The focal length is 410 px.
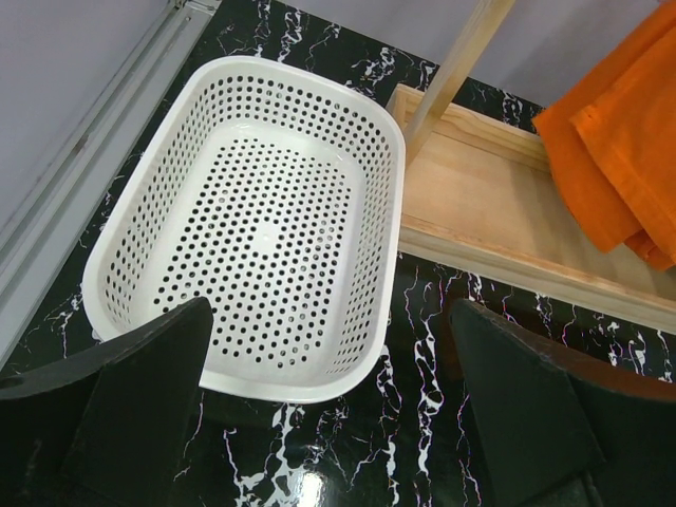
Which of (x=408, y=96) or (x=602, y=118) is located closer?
(x=602, y=118)

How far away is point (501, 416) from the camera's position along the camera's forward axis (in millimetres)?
109

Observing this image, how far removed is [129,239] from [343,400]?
0.808ft

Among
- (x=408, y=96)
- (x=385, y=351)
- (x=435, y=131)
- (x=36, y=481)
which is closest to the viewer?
(x=36, y=481)

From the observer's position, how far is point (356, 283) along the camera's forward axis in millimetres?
431

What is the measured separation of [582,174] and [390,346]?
0.323 m

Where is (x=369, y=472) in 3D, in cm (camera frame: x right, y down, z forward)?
(2.7, 19.9, 37.7)

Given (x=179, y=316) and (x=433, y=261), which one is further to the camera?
(x=433, y=261)

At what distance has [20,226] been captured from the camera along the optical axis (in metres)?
0.411

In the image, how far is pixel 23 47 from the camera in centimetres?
37.8

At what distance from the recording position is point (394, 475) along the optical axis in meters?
0.382

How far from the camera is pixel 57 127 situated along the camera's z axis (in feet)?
1.503

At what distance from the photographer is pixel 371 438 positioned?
0.392m

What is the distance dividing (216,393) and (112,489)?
0.999 feet

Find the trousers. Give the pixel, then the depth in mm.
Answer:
[623, 137], 464 mm

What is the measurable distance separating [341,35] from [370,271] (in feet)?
1.525

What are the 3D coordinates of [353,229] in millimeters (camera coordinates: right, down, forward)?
(16, -33, 488)

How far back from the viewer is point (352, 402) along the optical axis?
40.2 centimetres
